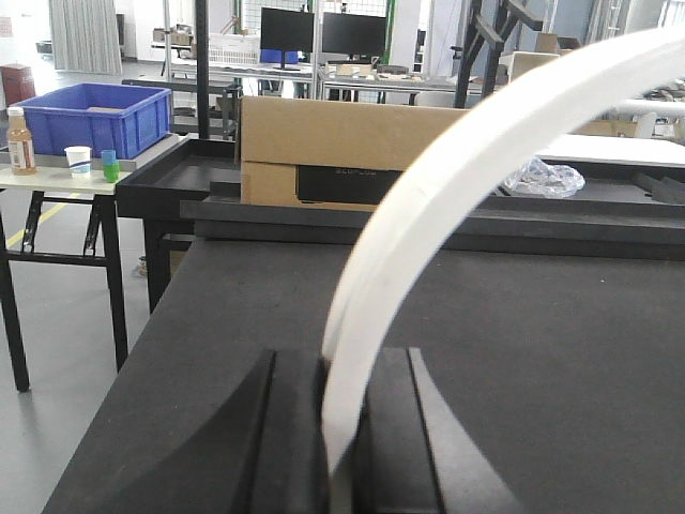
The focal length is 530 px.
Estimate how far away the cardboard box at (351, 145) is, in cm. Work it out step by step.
Actual span ≈ 20.8 cm
Opposite edges: (348, 209), (354, 103)
Span in the image = √((354 - 348)² + (209 - 103)²) = 106 px
Depth = focal length · actual span / span in the image = 530 · 20.8 / 106 = 104.0 cm
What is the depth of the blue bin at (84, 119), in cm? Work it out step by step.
Actual span ≈ 44.1 cm
Opposite edges: (26, 116), (169, 124)
Span in the image = √((169 - 26)² + (124 - 116)²) = 143 px
Depth = focal length · actual span / span in the image = 530 · 44.1 / 143 = 163.4 cm
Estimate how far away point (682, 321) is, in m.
0.878
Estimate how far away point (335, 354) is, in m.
0.087
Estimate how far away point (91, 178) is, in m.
1.463
